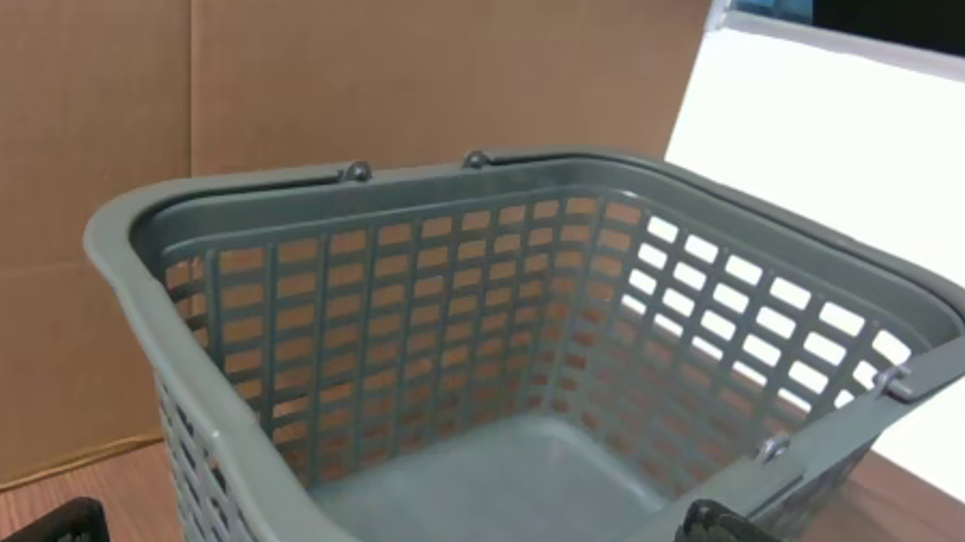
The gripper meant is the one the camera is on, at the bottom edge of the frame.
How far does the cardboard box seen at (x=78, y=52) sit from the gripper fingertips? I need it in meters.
0.409 meters

